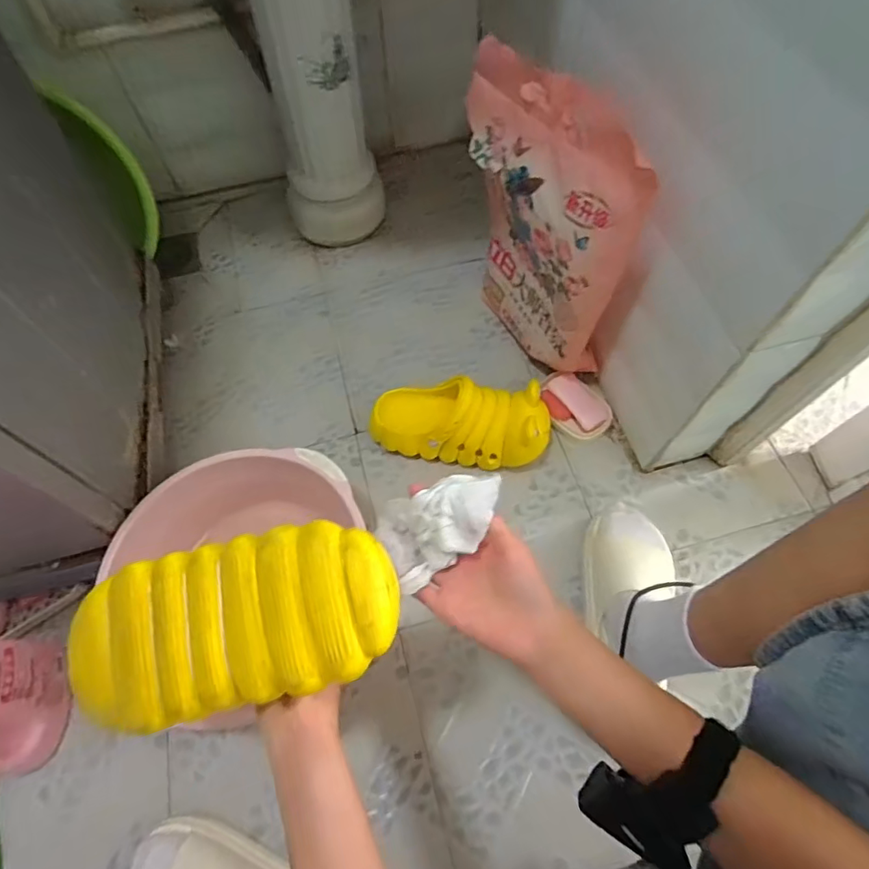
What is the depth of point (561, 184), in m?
0.67
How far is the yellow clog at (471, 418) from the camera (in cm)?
76.5
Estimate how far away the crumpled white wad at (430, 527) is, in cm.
40.7
